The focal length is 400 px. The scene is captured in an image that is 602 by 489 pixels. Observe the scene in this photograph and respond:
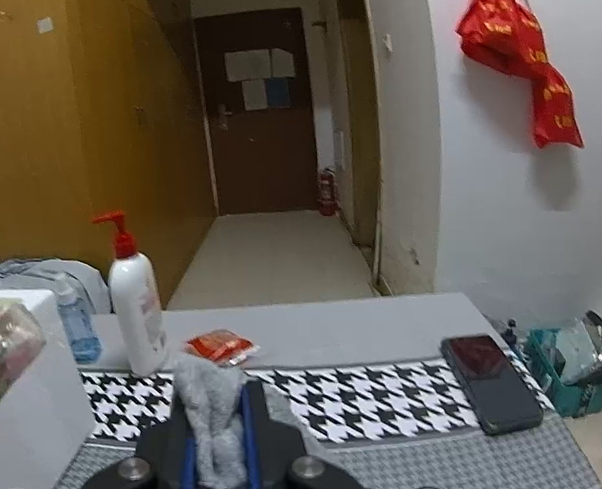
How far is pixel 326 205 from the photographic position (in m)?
3.772

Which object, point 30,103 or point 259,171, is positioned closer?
point 30,103

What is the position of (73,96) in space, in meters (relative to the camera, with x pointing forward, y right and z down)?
(1.232, -0.805, -0.580)

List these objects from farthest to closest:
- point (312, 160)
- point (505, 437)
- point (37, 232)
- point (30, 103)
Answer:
1. point (312, 160)
2. point (37, 232)
3. point (30, 103)
4. point (505, 437)

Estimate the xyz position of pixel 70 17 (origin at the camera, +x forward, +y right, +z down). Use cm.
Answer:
(115.7, -81.2, -90.9)

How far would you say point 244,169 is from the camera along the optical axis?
387.5cm

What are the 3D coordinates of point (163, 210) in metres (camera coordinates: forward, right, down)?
(2.265, -0.805, -0.215)

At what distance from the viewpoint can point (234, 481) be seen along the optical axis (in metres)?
0.085

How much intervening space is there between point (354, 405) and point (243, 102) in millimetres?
3665

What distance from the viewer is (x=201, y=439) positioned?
8.7 centimetres

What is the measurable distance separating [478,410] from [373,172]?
2.562 m

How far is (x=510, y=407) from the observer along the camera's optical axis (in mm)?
350

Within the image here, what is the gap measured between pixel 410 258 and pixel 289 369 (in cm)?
135.5

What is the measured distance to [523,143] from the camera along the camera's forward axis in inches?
49.67

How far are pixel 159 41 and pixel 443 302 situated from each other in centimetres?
250.1

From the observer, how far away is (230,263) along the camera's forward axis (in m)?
2.784

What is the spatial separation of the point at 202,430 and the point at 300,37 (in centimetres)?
395.7

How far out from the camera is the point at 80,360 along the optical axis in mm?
462

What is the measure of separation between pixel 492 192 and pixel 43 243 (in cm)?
177.4

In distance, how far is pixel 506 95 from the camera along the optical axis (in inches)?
47.48

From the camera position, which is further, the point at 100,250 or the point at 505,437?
the point at 100,250

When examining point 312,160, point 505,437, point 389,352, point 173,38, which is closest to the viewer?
point 505,437

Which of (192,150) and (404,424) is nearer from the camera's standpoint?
(404,424)
